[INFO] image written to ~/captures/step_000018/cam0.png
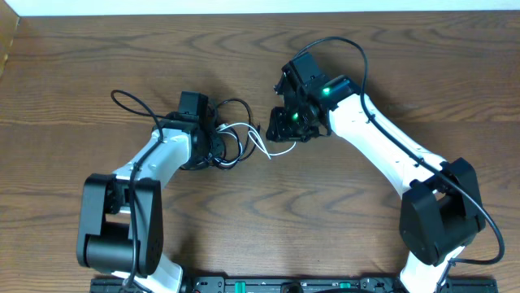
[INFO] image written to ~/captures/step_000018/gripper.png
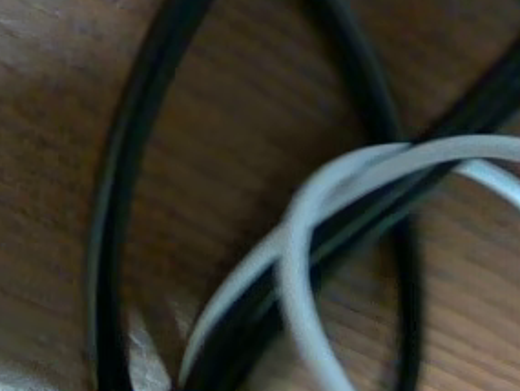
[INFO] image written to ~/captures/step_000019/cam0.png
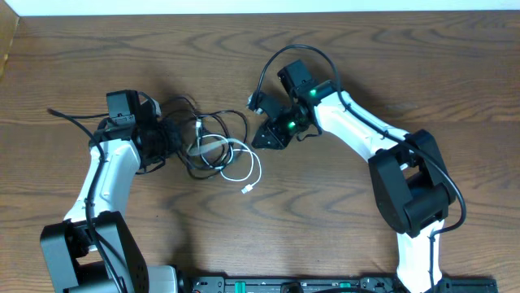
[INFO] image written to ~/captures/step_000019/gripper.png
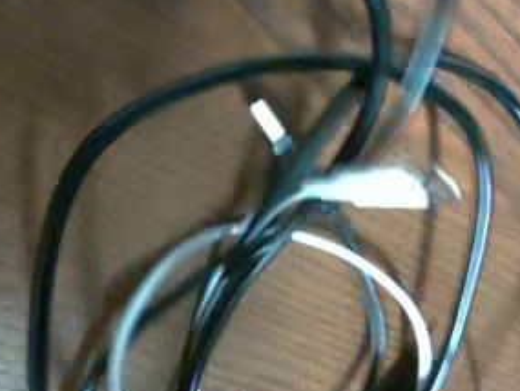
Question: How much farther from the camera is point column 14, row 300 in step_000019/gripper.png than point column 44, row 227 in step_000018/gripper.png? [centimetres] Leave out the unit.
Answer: 6

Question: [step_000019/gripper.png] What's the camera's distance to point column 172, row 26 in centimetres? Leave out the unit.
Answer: 16

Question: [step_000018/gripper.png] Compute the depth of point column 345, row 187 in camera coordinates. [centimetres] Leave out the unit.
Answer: 10

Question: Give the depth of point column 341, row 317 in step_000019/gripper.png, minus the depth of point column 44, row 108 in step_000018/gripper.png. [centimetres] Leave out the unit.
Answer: 12

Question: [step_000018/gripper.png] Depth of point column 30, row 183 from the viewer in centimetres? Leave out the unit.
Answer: 8

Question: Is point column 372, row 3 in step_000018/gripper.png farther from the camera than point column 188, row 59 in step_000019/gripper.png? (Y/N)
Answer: N

